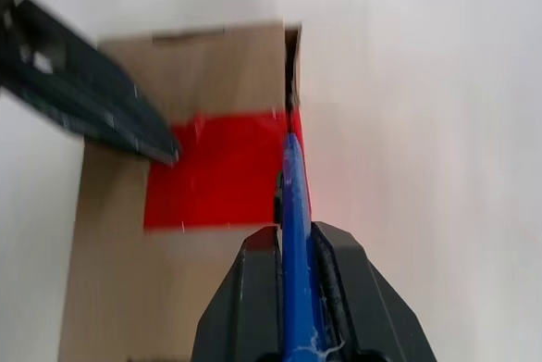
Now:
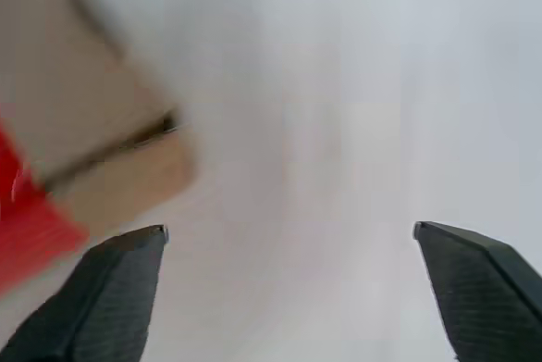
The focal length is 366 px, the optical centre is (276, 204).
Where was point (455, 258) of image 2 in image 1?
on the gripper
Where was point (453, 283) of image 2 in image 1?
on the gripper
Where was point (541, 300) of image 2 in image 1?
on the gripper
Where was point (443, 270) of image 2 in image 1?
on the gripper
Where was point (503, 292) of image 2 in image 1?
on the gripper
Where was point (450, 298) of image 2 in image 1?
on the gripper
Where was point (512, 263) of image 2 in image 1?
on the gripper
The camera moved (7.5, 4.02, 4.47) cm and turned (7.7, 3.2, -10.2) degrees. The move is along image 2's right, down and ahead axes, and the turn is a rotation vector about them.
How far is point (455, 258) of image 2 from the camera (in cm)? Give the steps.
Match in image 1: it moves with the camera, so can't triangulate
Depth ~ 8.3 cm
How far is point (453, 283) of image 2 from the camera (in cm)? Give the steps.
Match in image 1: it moves with the camera, so can't triangulate
Depth ~ 8.3 cm
